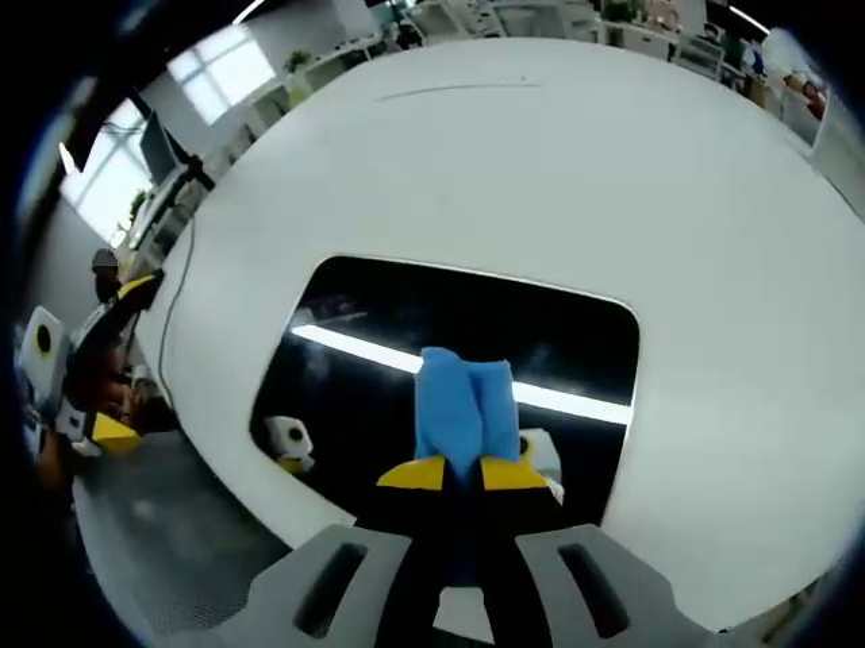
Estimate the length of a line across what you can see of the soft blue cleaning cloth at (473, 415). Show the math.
Real size: about 4.1 cm
Endpoints: (416, 415), (516, 415)
Size in the image = 516 - 416 = 100 px
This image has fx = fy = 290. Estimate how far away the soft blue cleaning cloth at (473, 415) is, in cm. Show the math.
Depth = focal length * real size / size in the image = 290 * 4.1 / 100 = 11.9 cm
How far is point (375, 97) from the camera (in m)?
0.397
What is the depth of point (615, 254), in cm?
15.8
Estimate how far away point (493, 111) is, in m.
0.268
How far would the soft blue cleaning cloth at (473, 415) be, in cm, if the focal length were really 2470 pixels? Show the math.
Depth = focal length * real size / size in the image = 2470 * 4.1 / 100 = 101.3 cm
